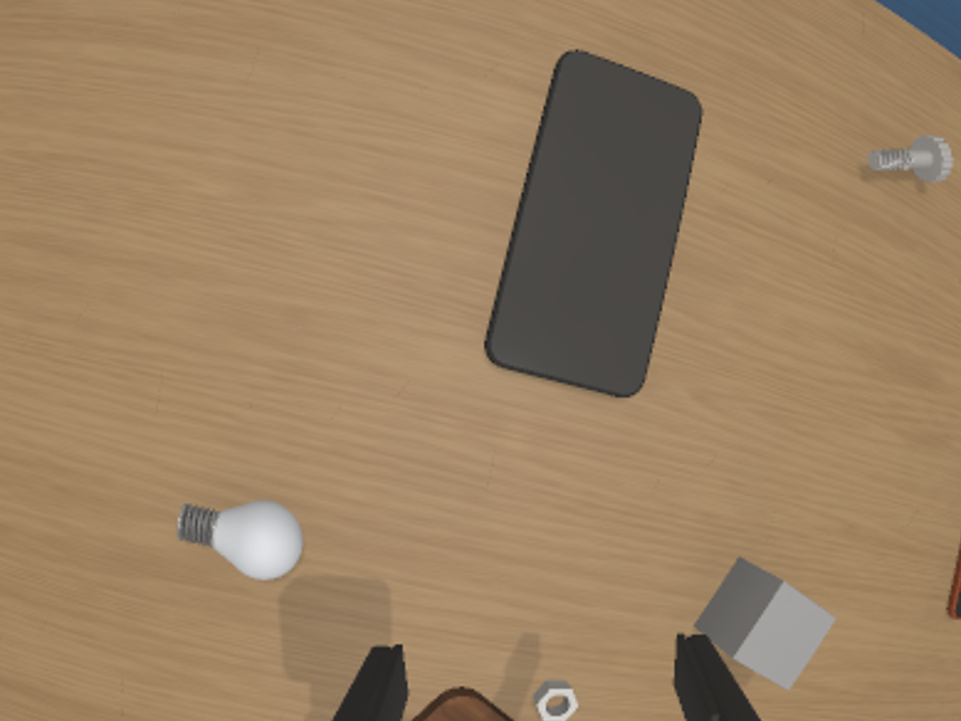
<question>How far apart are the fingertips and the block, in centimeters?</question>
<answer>About 18.0 centimetres straight-line.</answer>
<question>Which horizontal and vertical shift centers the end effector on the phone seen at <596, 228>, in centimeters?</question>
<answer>Adjust 2.8 centimetres right and 12.1 centimetres up.</answer>
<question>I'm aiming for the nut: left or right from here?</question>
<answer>Should be right.</answer>
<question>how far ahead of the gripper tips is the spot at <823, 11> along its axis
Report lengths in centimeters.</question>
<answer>22.2 centimetres ahead.</answer>
